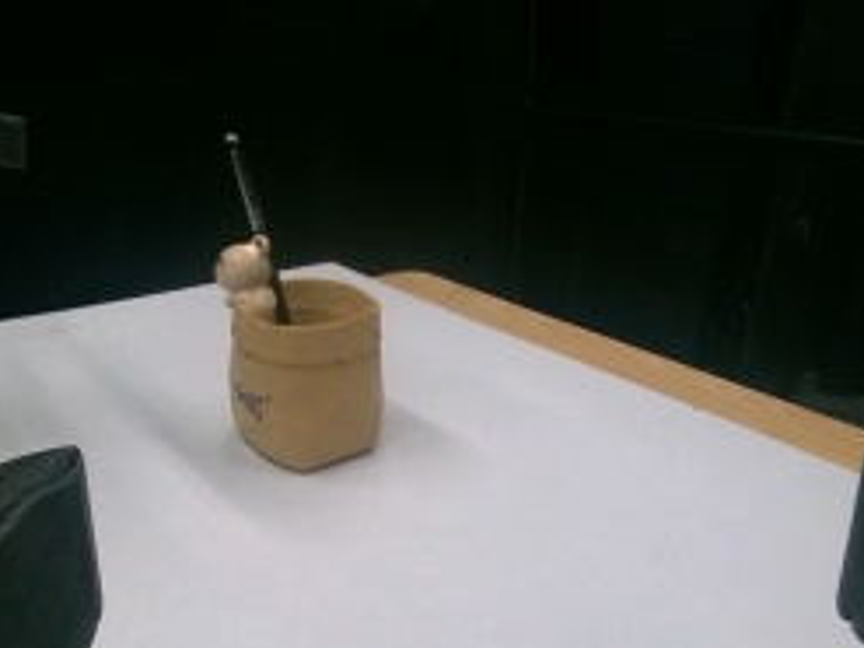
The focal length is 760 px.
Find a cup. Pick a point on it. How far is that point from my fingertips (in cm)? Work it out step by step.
Where the fingertips would meet: pixel (457, 464), depth ≈ 11.2 cm
Cup: pixel (302, 362), depth ≈ 35.2 cm
Forward = object depth - fingertip depth = 35.2 - 11.2 = 24.0 cm
Right of the fingertips ≈ -5.3 cm
Down from the fingertips ≈ -3.3 cm
Distance = sqrt(forward^2 + right^2 + down^2) = sqrt(24.0^2 + (-5.3)^2 + (-3.3)^2) = 24.8 cm
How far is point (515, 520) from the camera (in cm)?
34.6
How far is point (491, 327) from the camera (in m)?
0.629
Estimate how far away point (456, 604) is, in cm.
29.3
